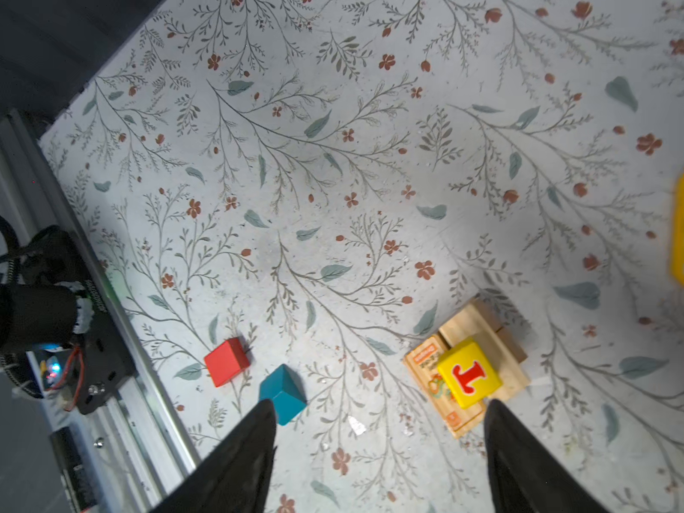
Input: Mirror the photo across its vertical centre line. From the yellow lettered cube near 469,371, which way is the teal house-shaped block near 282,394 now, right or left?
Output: right
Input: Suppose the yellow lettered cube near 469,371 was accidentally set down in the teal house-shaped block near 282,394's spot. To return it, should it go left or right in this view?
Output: right
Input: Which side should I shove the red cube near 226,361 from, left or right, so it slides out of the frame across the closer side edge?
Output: right
